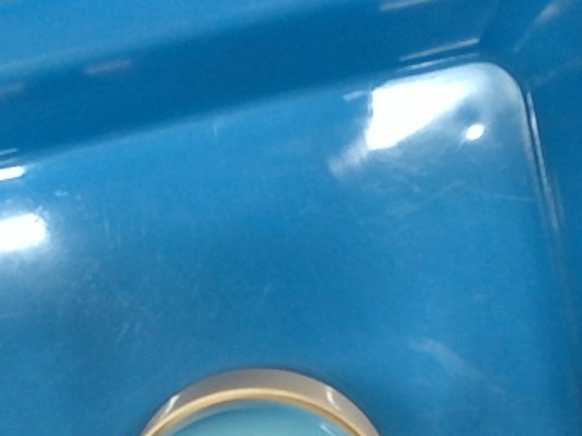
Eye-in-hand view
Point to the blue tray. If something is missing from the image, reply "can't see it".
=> 266,44
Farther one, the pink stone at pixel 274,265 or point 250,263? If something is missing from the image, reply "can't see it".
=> can't see it
